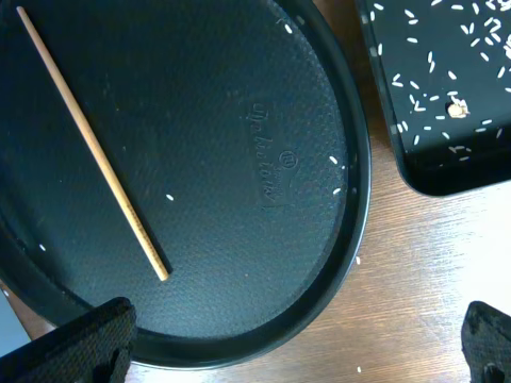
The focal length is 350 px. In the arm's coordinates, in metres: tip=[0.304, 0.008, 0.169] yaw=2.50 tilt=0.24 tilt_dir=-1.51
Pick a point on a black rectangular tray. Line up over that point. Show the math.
Black rectangular tray: pixel (483, 157)
Where the gripper would land: (333, 180)
Gap right in the image ~ 0.104 m
Gap up in the image ~ 0.020 m
Image right, in the arm's axes = (cos(yaw), sin(yaw)) = (cos(2.50), sin(2.50)) = (-0.801, 0.598)
Image up, in the arm's axes = (-sin(yaw), cos(yaw)) = (-0.598, -0.801)
Move = gap right * image right + gap up * image up = 0.104 * (-0.801, 0.598) + 0.020 * (-0.598, -0.801) = (-0.095, 0.046) m
Goal = tip + move = (0.304, 0.008) + (-0.095, 0.046) = (0.209, 0.054) m
Length of the move = sqrt((-0.095)**2 + 0.046**2) = 0.106 m
Lined up before moving (within 0.02 m)? 0.106 >= 0.02, so no
